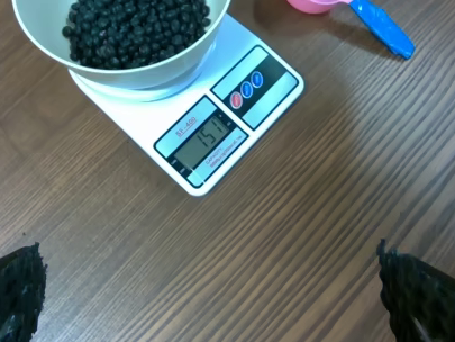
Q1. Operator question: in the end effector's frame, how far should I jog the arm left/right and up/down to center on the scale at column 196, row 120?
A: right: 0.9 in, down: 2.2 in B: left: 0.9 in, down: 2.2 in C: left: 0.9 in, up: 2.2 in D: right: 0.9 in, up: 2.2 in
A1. B

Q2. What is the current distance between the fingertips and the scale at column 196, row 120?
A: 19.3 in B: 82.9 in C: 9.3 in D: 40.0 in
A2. C

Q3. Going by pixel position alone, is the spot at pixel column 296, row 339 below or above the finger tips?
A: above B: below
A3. B

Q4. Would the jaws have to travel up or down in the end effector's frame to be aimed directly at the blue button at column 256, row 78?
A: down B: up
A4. A

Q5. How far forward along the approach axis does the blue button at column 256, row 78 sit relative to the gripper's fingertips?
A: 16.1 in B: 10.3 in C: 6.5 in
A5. B

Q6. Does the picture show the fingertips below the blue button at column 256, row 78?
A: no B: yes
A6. B

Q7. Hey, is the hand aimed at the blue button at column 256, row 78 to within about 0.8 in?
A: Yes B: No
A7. B

